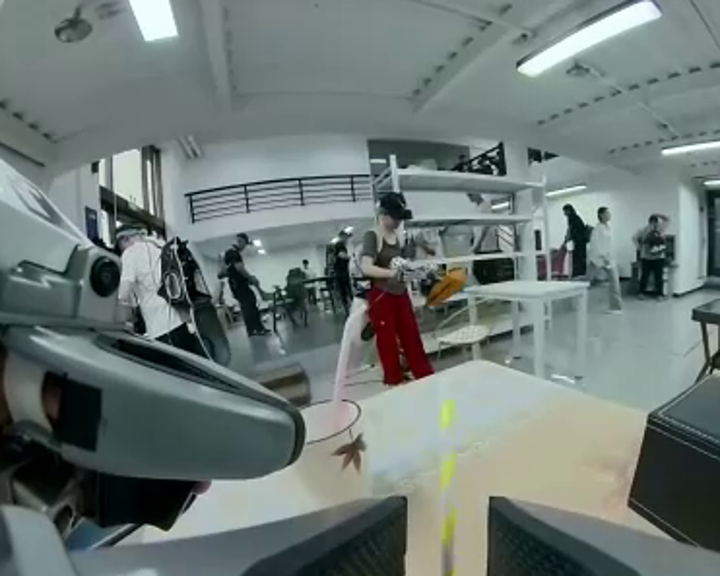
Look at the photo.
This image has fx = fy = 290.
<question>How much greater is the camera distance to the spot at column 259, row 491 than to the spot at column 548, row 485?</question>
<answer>10.6cm</answer>
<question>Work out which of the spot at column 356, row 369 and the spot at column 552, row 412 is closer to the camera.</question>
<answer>the spot at column 552, row 412</answer>
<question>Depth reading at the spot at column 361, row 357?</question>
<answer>328.5cm</answer>
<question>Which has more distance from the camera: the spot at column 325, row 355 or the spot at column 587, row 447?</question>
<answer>the spot at column 325, row 355</answer>
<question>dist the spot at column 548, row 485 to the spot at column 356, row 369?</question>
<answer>301.8cm</answer>
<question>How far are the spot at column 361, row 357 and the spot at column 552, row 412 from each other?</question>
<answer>304.6cm</answer>
